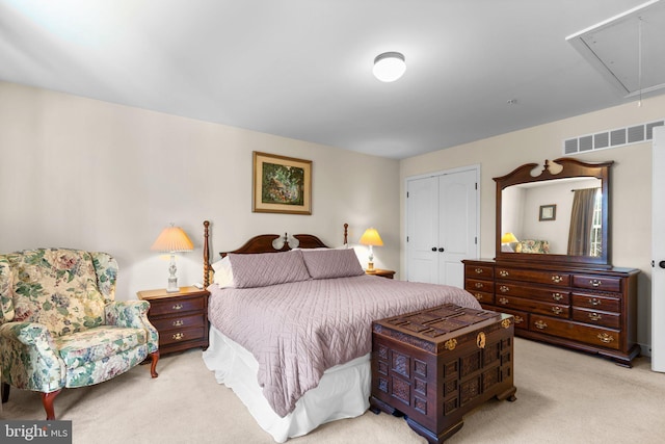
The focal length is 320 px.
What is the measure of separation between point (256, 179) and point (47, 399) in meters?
2.75

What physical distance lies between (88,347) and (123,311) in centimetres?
48

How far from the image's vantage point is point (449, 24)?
1.99m

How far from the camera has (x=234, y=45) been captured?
2.21 meters

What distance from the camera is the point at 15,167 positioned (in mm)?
2760

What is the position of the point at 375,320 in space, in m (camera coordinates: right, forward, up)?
(0.30, 2.23, -0.68)

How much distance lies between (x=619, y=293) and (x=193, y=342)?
159 inches

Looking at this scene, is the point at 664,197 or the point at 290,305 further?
the point at 664,197

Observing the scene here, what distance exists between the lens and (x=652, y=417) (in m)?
2.09

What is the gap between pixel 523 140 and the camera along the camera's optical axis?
4.05 meters

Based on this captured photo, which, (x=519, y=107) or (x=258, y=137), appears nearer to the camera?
(x=519, y=107)

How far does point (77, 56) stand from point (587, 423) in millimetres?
4263

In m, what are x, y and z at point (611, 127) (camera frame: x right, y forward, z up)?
(2.90, 3.35, 0.98)

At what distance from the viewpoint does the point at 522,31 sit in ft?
6.79

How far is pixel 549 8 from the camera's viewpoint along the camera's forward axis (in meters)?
1.86

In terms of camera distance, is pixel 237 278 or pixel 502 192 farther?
pixel 502 192

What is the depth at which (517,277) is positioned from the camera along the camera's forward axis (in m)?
3.66

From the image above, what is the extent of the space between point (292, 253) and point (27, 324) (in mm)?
2245

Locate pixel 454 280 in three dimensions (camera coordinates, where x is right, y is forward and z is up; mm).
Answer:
(1823, 4816, -869)

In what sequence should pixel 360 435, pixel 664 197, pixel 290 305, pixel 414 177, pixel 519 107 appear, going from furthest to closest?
pixel 414 177 → pixel 519 107 → pixel 664 197 → pixel 290 305 → pixel 360 435

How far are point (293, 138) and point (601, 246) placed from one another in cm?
375

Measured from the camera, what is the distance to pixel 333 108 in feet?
11.0

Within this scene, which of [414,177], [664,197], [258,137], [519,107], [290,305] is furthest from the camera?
[414,177]
